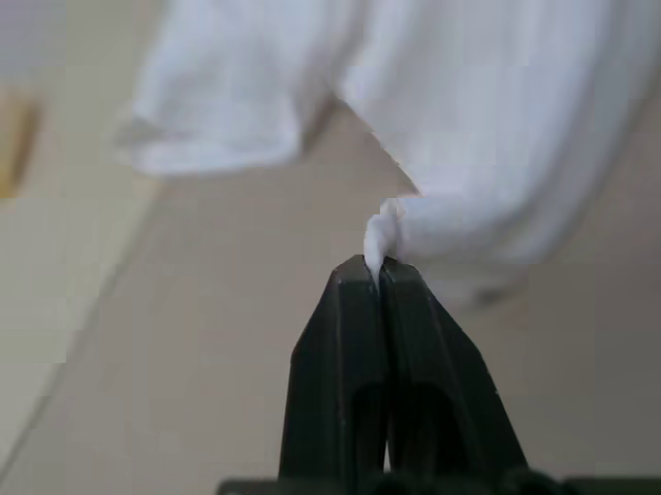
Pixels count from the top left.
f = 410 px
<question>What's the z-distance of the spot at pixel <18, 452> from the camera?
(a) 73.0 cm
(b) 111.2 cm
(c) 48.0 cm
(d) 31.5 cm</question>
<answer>(d)</answer>
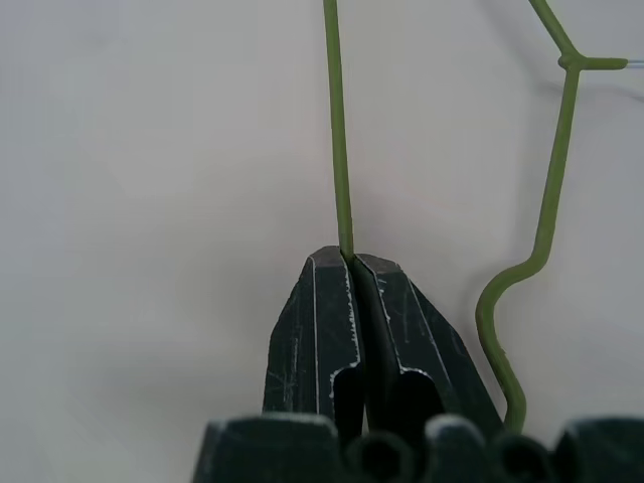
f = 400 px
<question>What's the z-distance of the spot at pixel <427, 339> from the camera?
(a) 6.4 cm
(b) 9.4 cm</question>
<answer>(a)</answer>
